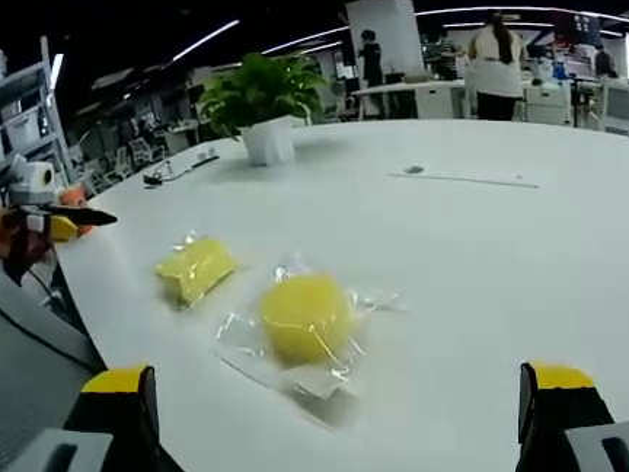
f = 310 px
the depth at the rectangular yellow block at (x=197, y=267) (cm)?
Roughly 36.6 cm.

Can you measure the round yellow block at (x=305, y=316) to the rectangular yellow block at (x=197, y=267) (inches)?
Roughly 7.4 in.

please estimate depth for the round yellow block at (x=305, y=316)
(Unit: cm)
Roughly 24.5 cm.

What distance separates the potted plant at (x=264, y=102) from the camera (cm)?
Roughly 77.5 cm.

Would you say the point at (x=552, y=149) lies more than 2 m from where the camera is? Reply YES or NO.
NO.

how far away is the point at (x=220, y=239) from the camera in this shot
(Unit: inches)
Roughly 20.3 in.

